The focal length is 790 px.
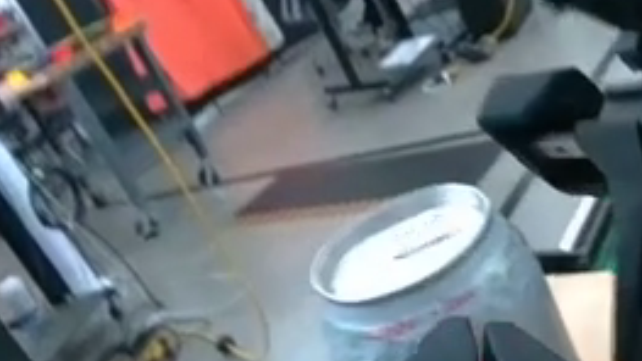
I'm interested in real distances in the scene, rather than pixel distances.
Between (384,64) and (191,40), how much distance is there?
64.30 inches

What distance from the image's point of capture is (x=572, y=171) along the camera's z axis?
11.62 inches

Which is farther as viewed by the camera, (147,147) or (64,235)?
(147,147)

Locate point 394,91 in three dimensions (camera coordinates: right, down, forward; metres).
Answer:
(0.432, -0.508, 4.549)

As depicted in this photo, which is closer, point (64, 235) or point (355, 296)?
point (355, 296)

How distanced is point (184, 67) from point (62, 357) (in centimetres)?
274.9

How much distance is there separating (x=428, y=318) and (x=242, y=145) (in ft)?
16.10

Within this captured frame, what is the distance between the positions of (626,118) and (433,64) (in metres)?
4.35

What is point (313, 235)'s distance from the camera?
3278mm

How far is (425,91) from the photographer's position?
429.7 centimetres

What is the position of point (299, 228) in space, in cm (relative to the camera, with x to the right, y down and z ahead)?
(-8.4, 20.7, 343.3)

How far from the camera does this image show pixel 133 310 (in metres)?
3.49

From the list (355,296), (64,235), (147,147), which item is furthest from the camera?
(147,147)

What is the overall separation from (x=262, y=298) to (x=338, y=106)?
208.1 centimetres

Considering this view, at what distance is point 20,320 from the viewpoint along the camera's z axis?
352.5cm

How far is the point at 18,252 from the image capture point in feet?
11.37

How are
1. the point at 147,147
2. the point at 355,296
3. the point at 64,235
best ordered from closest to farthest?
1. the point at 355,296
2. the point at 64,235
3. the point at 147,147

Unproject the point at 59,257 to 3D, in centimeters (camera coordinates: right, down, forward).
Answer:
(-110.1, 33.2, 349.2)

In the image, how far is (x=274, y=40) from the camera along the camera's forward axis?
234.95 inches

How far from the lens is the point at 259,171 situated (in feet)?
14.50

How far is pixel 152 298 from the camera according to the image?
11.515 ft

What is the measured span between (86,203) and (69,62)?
77.5cm
